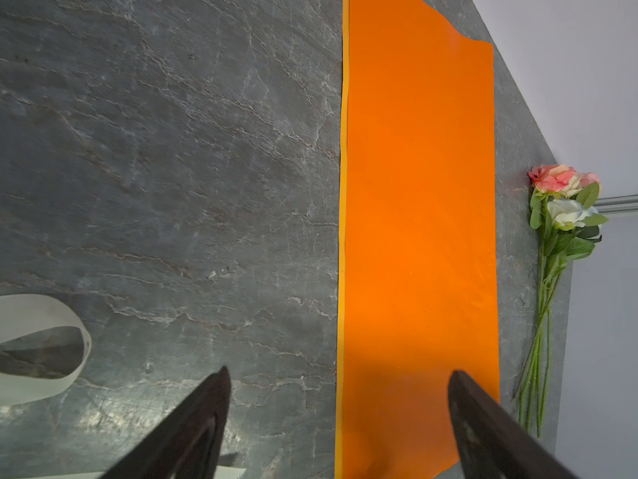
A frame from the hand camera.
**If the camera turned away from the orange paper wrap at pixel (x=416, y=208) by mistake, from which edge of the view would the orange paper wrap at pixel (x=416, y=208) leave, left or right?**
right

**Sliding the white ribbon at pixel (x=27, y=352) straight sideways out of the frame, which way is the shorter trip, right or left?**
left

